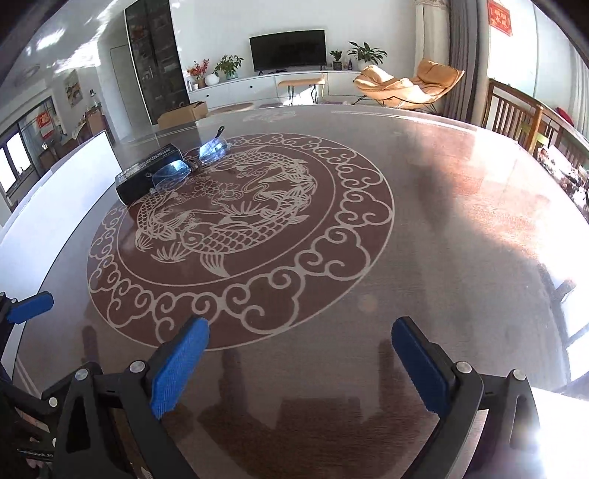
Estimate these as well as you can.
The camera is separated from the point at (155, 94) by 2387mm.
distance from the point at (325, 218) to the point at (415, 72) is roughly 2827mm
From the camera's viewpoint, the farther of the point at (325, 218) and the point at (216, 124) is the point at (216, 124).
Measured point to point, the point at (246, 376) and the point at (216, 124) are 489mm apart.
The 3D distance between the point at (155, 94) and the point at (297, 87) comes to 2081mm.
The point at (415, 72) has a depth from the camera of 1811mm.
